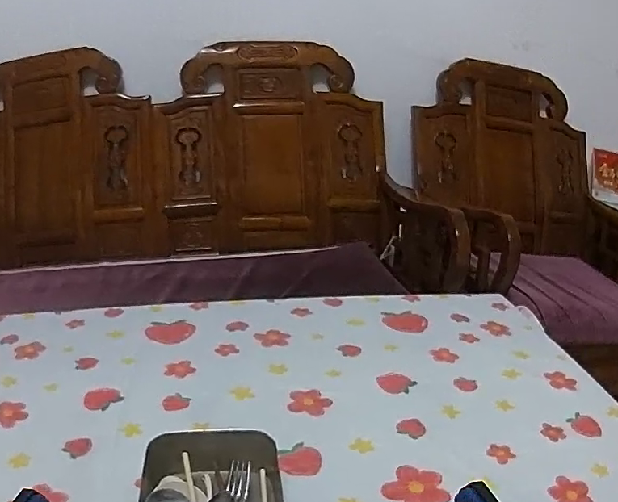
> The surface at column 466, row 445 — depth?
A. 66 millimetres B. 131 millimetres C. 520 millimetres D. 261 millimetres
C
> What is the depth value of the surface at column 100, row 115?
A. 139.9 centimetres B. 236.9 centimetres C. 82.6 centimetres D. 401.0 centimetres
A
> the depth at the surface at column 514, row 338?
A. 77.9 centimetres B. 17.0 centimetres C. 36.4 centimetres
A
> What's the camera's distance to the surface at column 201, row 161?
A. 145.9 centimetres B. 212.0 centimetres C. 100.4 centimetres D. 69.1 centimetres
A
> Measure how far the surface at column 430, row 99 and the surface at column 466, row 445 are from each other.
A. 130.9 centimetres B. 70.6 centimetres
A
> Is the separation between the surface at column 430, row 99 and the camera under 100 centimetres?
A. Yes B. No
B
